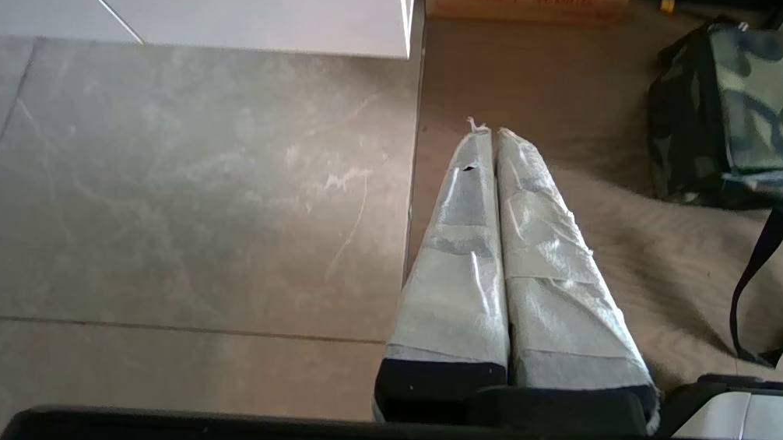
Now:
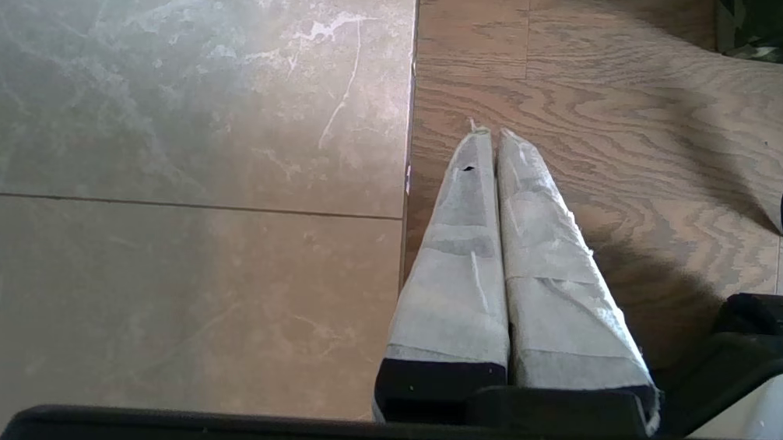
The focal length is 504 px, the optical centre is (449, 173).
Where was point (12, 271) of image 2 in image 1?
[22, 396]
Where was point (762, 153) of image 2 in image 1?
[706, 282]
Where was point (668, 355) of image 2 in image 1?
out of view
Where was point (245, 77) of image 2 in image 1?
[268, 218]
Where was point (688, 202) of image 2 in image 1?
[650, 327]
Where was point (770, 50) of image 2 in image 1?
[695, 195]
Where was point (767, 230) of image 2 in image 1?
[723, 352]
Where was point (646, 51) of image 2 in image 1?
[599, 199]
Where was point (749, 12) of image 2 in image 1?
[674, 167]
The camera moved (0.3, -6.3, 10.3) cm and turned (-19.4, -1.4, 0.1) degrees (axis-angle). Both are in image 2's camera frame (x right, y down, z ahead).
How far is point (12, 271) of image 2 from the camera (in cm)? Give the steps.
Match in image 1: (22, 396)
Lens distortion: too large to triangulate
Depth ≈ 60.3 cm
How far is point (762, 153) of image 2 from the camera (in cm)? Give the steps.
Match in image 1: (706, 282)
Lens distortion: small
With the camera's turn undone = (706, 282) rotated by (19.4, 1.4, -0.1) degrees = (718, 109)
Parallax in x = 718 − 762 = -44 px
Pixels from centre = 718 − 449 = 269 px
Depth = (focal length × move right − pixels from centre × move ahead) / parallax = (504 × 0.3 − 269 × 10.3) / (-44) = (151.2 − 2770.7) / (-44) = -2619.5 / (-44) = 59.5 cm
